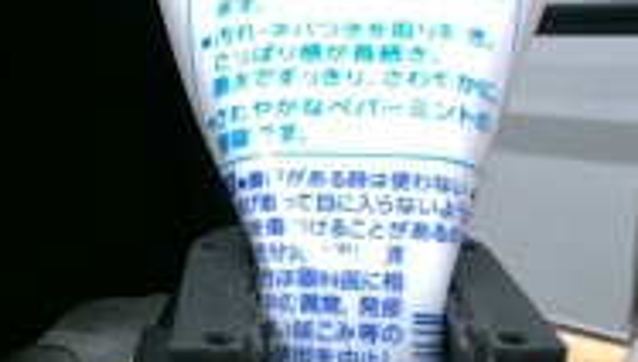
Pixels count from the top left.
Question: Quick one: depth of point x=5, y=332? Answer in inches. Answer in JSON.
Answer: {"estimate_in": 53.4}

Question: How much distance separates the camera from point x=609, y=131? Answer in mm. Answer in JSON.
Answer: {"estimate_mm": 1268}

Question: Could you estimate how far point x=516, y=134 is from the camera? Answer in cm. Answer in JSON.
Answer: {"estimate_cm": 135.5}

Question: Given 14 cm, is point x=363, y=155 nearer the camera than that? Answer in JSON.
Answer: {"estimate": true}

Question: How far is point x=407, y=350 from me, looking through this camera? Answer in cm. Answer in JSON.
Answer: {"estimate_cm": 8.4}

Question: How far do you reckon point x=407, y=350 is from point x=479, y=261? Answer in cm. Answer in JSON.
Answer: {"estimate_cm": 1.8}

